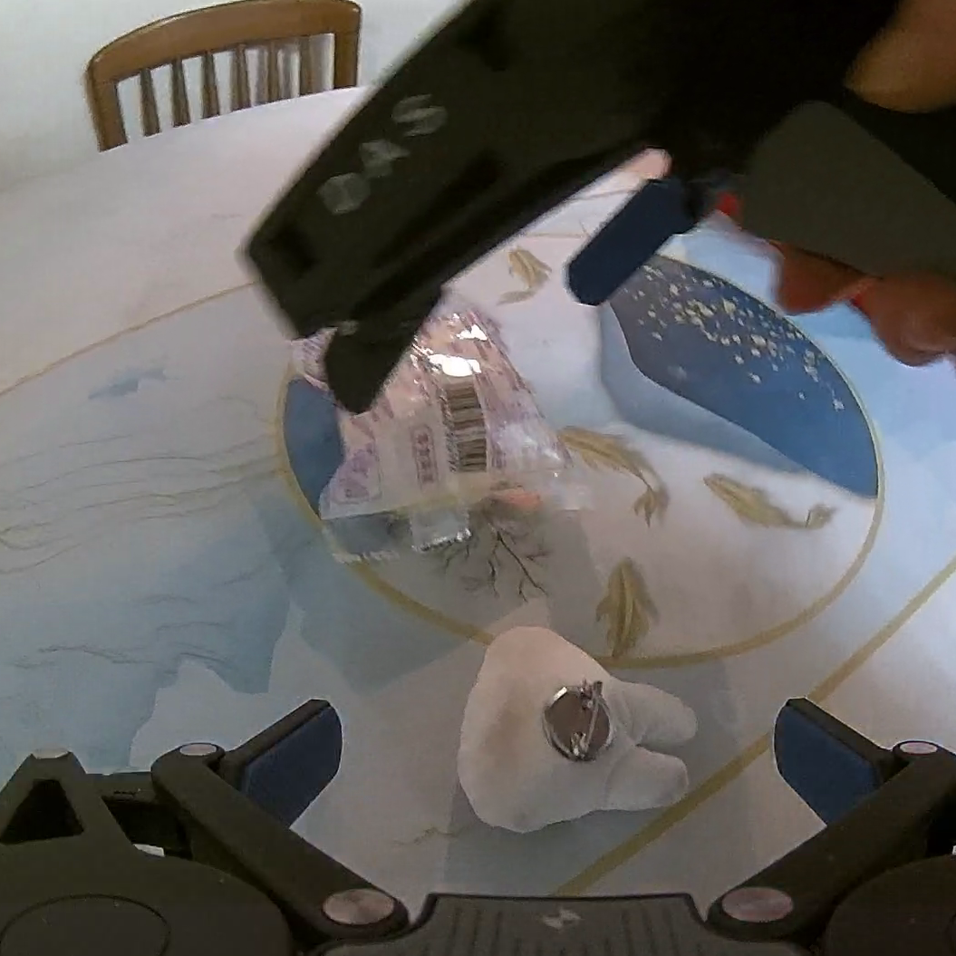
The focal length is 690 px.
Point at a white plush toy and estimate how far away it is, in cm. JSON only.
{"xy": [567, 738], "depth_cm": 15.5}
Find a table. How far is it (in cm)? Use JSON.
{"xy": [114, 530], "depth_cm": 20.0}
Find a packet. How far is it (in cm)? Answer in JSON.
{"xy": [440, 439], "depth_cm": 18.6}
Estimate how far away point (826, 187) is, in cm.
9.4
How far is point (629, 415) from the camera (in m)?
0.26
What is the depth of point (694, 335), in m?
0.30
